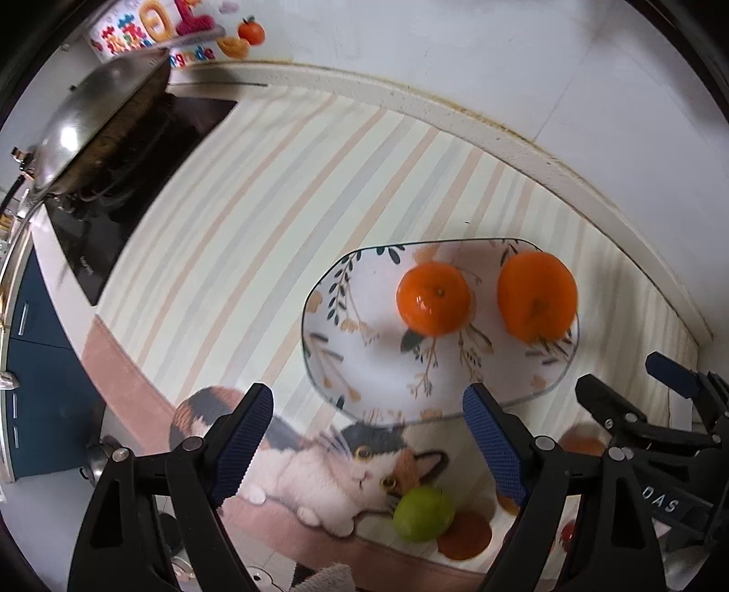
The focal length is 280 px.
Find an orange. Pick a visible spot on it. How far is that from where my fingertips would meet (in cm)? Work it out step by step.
Where the fingertips would meet: pixel (366, 381), depth ~ 13.1 cm
Orange: pixel (433, 294), depth ~ 21.2 cm
Ahead = object depth - fingertip depth = 21.2 - 13.1 = 8.1 cm
Right of the fingertips ~ 5.2 cm
Down from the fingertips ~ -4.6 cm
Straight-line distance = sqrt(ahead**2 + right**2 + down**2) = sqrt(8.1**2 + 5.2**2 + (-4.6)**2) = 10.7 cm
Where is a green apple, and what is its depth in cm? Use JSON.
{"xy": [423, 512], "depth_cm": 18.8}
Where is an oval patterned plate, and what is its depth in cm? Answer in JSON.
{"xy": [386, 375], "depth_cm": 24.8}
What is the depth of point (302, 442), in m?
0.242
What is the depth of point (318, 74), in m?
0.301
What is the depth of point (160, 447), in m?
0.237
